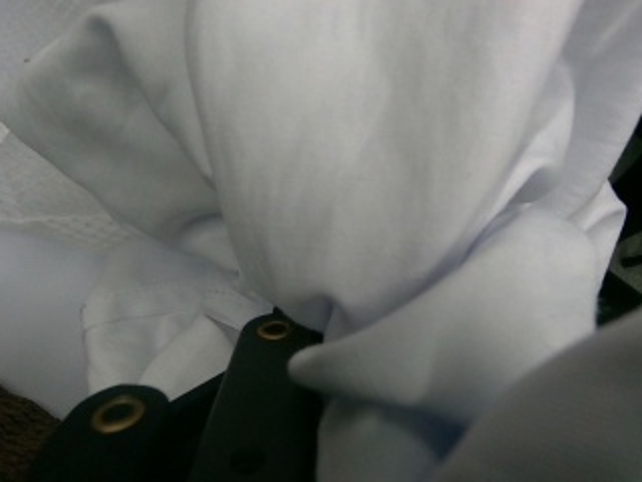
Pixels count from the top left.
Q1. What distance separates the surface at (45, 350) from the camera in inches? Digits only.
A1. 11

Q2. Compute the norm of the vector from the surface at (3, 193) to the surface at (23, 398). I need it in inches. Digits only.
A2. 5

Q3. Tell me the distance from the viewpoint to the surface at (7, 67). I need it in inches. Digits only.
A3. 12

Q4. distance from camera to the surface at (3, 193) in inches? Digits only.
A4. 11

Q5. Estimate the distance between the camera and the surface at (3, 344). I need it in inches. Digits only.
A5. 10

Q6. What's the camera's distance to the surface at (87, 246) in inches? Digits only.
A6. 11

